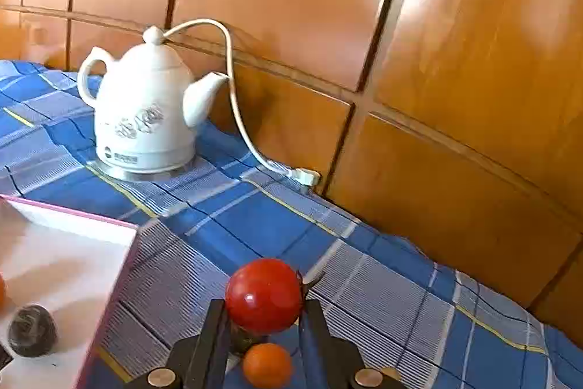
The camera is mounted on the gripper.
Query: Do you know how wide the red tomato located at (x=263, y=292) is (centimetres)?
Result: Roughly 2.6 centimetres.
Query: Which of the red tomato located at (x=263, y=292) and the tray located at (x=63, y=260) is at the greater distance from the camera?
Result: The tray.
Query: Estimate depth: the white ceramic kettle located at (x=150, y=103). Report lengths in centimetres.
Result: Roughly 41.1 centimetres.
